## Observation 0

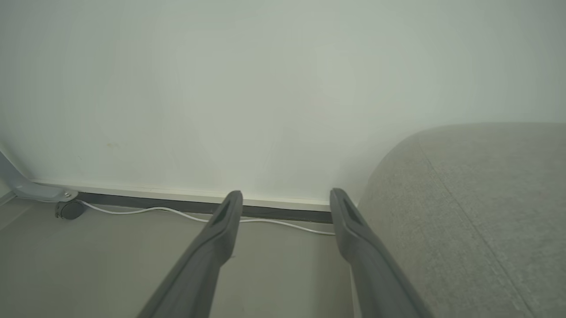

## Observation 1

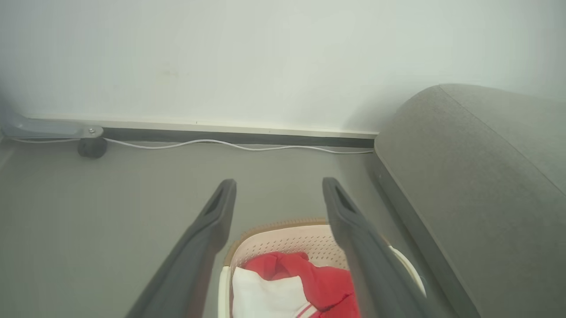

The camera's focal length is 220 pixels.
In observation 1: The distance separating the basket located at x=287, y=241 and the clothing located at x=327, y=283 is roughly 10 centimetres.
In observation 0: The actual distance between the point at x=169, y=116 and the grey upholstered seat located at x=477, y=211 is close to 51 centimetres.
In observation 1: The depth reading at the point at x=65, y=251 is 40 centimetres.
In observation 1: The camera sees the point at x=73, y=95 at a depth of 49 centimetres.
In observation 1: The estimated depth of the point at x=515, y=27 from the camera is 55 centimetres.
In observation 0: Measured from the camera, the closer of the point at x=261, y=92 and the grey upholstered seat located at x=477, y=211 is the grey upholstered seat located at x=477, y=211.
